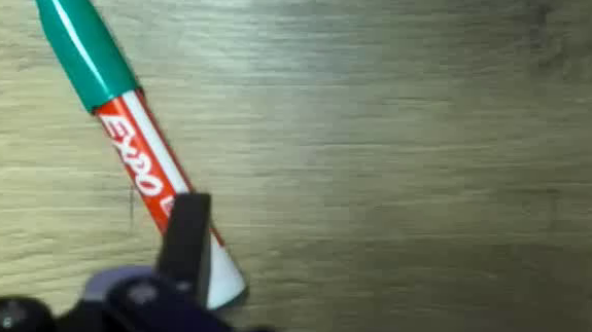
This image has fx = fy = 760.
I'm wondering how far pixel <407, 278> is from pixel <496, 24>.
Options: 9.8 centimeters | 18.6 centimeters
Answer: 9.8 centimeters
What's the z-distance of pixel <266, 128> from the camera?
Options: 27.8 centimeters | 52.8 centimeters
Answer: 27.8 centimeters
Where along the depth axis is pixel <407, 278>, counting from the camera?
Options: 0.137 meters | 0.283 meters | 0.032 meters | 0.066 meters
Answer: 0.283 meters
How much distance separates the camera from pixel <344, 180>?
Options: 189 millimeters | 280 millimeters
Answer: 280 millimeters
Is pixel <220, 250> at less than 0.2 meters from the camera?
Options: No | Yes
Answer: No
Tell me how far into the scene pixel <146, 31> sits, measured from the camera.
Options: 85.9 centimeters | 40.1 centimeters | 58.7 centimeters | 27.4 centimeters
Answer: 27.4 centimeters
